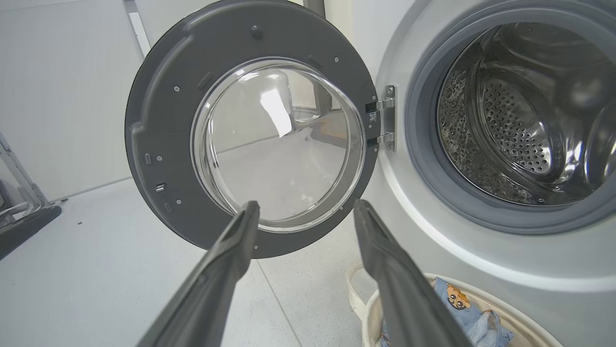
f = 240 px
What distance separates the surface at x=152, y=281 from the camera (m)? 0.816 metres
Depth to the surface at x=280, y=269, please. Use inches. 31.0 inches
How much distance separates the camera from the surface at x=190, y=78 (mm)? 335 millimetres
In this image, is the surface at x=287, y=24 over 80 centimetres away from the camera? No
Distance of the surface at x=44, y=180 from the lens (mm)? 1456 millimetres
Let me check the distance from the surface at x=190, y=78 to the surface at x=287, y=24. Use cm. 17.2 centimetres
